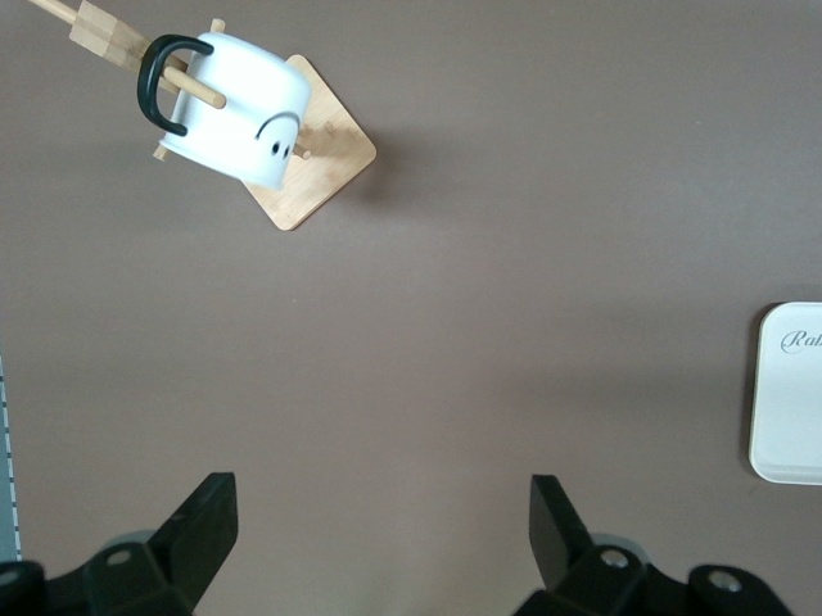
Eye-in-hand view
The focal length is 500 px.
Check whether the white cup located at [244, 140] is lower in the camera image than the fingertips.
No.
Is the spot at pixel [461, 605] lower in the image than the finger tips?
Yes.
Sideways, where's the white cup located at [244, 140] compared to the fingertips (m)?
For the white cup located at [244, 140]: 0.108 m left.
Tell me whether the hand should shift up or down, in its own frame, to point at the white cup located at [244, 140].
In the gripper's frame, pointing straight at the white cup located at [244, 140] requires the gripper to move up.
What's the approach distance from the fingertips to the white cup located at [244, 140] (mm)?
Roughly 193 mm.
